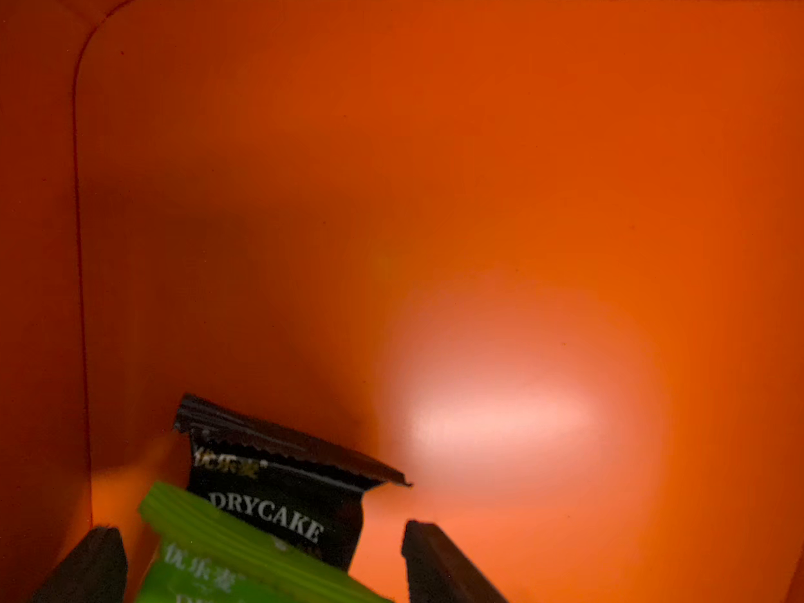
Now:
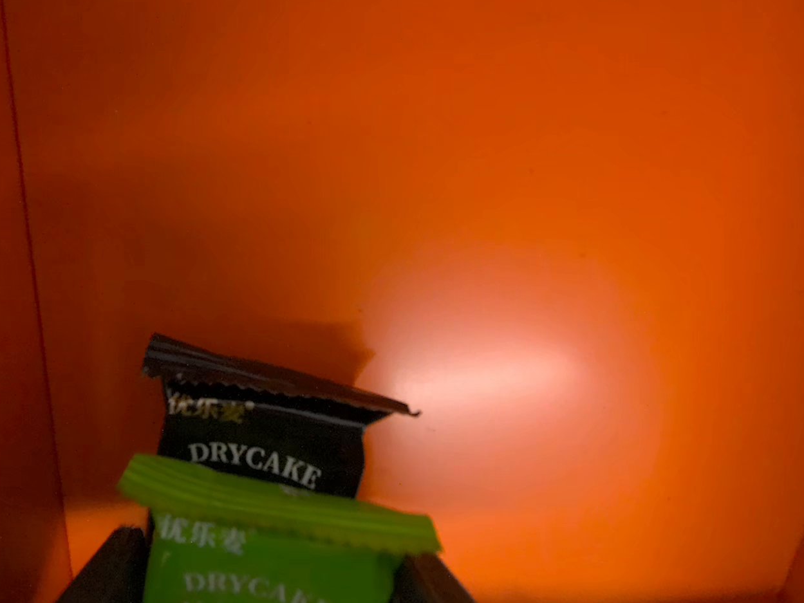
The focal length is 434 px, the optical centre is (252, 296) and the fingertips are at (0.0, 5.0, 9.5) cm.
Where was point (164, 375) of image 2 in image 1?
[192, 431]
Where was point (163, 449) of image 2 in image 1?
[189, 489]
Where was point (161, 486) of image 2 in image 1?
[175, 517]
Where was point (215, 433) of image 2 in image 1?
[232, 485]
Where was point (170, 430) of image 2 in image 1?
[195, 479]
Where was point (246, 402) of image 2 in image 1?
[261, 461]
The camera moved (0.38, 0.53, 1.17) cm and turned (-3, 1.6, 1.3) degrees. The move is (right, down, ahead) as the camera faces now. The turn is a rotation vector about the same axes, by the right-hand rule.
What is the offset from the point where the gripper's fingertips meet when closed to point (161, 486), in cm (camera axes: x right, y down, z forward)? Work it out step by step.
In image 1: (175, 517)
Lens distortion: small
Without the rotation = (175, 517) rotated by (3, -1.6, -1.3) degrees = (169, 492)
Shift in x = 169 - 161 = 8 px, too small to triangulate
Depth ~ 7.5 cm
Right of the camera ~ -1.6 cm
Down from the camera ~ 3.1 cm
Offset = (right, down, depth) - fingertips = (-1.6, 3.1, 7.5) - (0.0, 5.0, 9.5) = (-1.6, -1.9, -2.0) cm
Is that point where the fingertips would close? no
